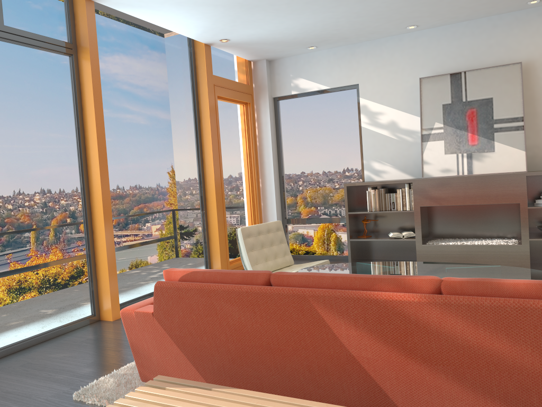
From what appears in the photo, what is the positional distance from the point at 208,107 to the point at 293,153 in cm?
172

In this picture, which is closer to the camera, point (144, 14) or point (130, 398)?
point (130, 398)

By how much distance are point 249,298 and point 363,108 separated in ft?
16.8

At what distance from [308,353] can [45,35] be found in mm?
3845

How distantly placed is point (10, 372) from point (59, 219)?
142cm

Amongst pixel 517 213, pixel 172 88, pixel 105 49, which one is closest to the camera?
pixel 105 49

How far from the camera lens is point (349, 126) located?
6.96m

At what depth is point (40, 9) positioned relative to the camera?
4289 millimetres

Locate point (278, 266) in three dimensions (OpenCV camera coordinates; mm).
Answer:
(80, 695, 4884)

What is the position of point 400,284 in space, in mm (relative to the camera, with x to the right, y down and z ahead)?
(532, 349, 1920)

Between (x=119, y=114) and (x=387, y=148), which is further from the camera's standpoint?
(x=387, y=148)

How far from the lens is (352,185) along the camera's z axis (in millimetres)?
6220

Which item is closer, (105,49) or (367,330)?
(367,330)

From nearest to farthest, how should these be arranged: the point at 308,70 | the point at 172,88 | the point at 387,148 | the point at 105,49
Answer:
the point at 105,49, the point at 172,88, the point at 387,148, the point at 308,70

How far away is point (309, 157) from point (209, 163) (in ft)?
5.67

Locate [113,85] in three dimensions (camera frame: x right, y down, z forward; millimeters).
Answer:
(-1694, -1219, 5033)

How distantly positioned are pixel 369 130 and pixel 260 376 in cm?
507

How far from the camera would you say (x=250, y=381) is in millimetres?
2308

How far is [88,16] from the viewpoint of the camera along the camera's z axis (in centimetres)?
453

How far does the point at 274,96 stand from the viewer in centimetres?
741

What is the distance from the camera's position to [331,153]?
23.4ft

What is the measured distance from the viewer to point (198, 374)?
2.46 meters

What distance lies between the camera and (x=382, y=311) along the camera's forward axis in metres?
1.89
